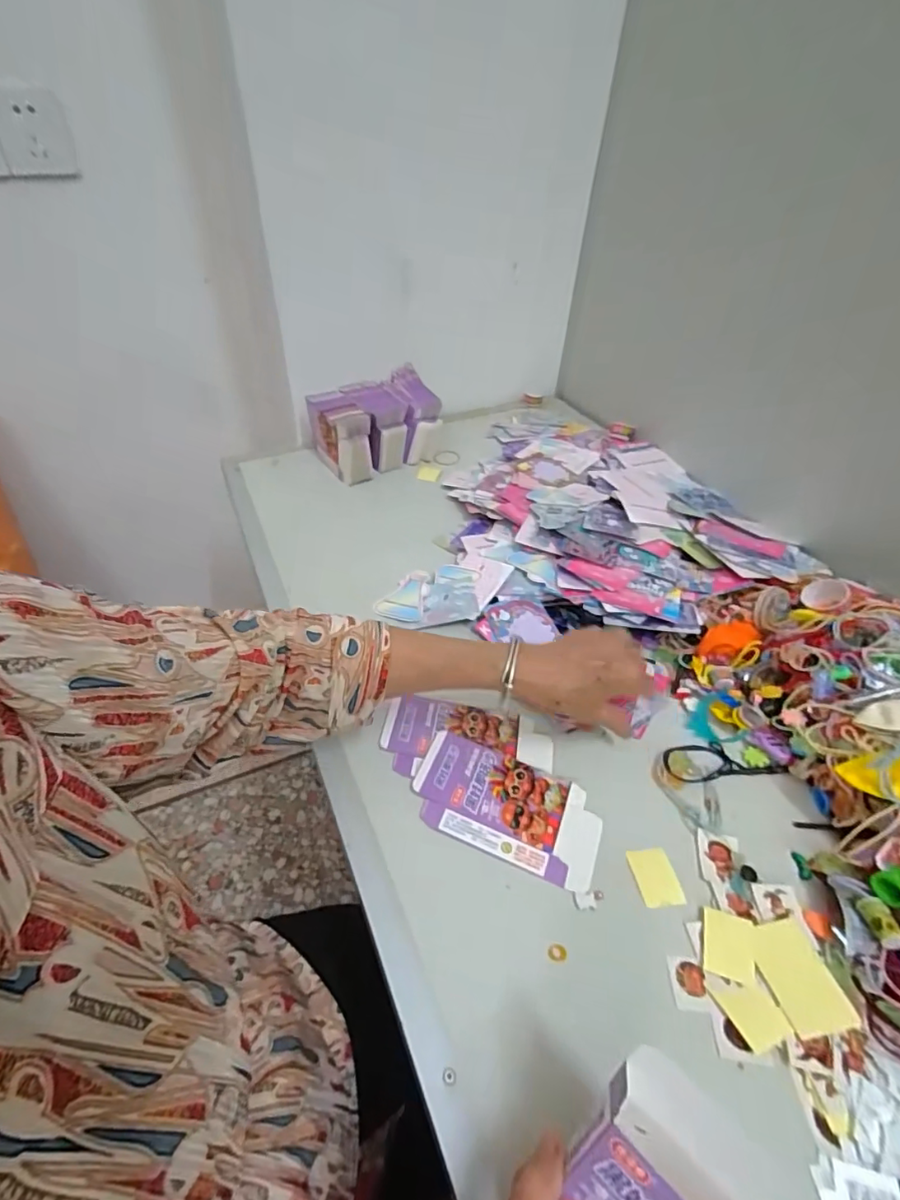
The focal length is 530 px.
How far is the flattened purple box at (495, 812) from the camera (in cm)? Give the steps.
Edge pixels: (418, 770), (598, 852)
Real size ≈ 16.1 cm
Apparent size = √((598 - 418)² + (852 - 770)²) = 198 px
Depth = focal length · real size / apparent size = 530 · 16.1 / 198 = 43.1 cm
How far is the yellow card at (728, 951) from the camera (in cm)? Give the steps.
Edge pixels: (728, 913), (728, 981)
Real size ≈ 4.6 cm
Apparent size = 981 - 913 = 68 px
Depth = focal length · real size / apparent size = 530 · 4.6 / 68 = 35.9 cm
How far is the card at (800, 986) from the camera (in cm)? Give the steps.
Edge pixels: (771, 921), (835, 1036)
Real size ≈ 8.5 cm
Apparent size = √((835 - 771)² + (1036 - 921)²) = 132 px
Depth = focal length · real size / apparent size = 530 · 8.5 / 132 = 34.1 cm
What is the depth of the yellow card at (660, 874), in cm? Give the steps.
Edge pixels: (643, 849), (668, 908)
Real size ≈ 4.7 cm
Apparent size = √((668 - 643)² + (908 - 849)²) = 64 px
Depth = focal length · real size / apparent size = 530 · 4.7 / 64 = 38.9 cm
